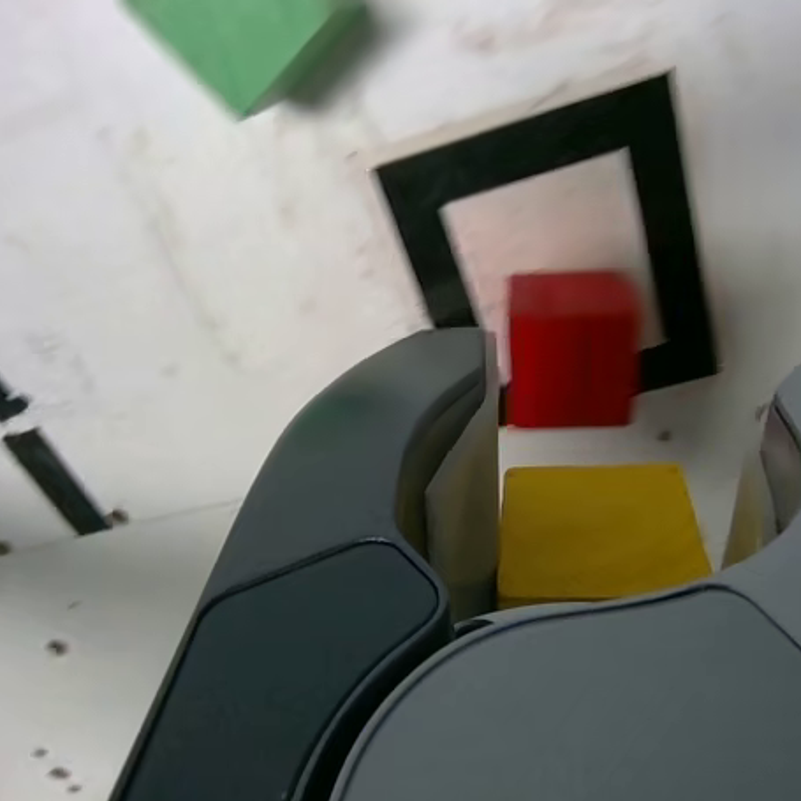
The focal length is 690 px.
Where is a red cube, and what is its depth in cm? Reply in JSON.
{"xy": [571, 345], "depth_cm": 20.8}
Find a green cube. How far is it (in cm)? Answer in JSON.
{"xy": [247, 39], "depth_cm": 16.7}
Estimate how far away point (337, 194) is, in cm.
22.5
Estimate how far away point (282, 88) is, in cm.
19.1
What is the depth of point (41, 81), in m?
0.210
